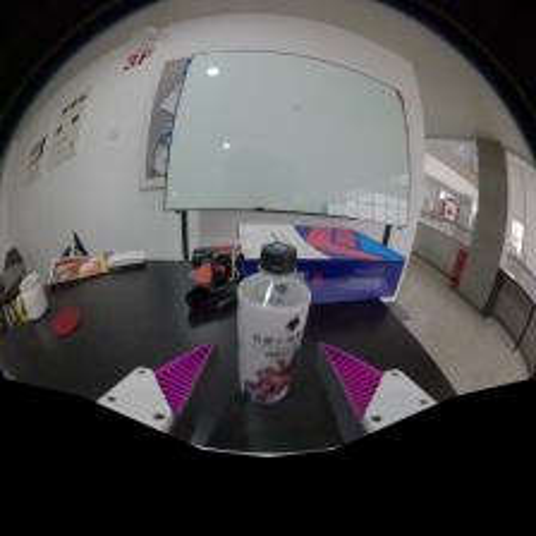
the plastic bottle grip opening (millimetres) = 59
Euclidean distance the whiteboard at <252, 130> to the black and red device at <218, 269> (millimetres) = 643
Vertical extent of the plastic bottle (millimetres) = 189
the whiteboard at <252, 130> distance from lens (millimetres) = 745
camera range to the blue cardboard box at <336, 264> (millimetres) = 421
